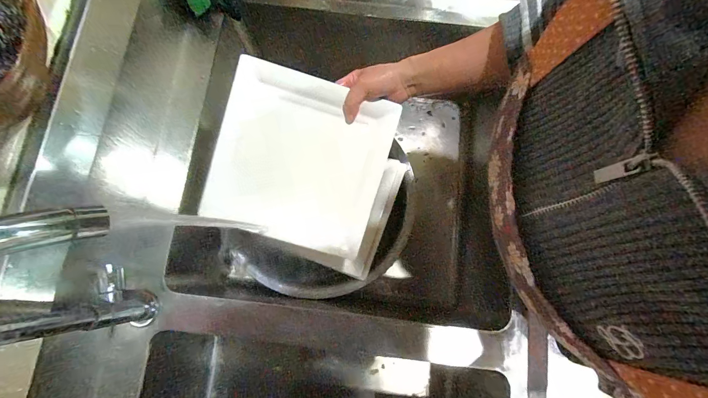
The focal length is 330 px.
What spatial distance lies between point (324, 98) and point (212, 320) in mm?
442

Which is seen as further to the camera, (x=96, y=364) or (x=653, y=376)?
(x=96, y=364)

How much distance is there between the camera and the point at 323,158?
0.520 metres

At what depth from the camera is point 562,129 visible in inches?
8.45

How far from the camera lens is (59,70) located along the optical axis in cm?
39.3

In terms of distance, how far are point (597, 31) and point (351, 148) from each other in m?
0.350

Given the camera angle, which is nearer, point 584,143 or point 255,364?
point 584,143

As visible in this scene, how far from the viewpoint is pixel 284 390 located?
2.304 feet

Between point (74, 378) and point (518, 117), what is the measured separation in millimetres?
657

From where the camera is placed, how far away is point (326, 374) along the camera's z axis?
70.9 cm

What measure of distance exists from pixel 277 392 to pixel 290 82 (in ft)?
2.033

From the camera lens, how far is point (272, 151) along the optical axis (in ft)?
1.666

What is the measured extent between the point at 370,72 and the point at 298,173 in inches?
7.25

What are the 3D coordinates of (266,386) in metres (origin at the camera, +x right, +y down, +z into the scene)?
(-0.185, 0.400, 0.707)

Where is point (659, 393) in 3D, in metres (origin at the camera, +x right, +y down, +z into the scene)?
(0.148, 0.095, 0.162)

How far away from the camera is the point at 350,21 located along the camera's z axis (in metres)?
0.592

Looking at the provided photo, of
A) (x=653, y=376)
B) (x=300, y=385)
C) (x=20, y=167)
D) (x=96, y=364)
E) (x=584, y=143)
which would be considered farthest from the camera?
(x=300, y=385)

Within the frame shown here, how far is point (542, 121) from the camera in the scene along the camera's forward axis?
23.1 centimetres

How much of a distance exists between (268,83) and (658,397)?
49.1 cm

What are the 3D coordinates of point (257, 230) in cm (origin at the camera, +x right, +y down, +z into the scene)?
(-14.4, 4.7, 49.5)

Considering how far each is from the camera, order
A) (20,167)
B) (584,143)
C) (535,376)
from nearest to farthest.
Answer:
(584,143)
(20,167)
(535,376)

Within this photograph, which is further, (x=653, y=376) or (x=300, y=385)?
(x=300, y=385)

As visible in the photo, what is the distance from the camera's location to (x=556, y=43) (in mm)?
221
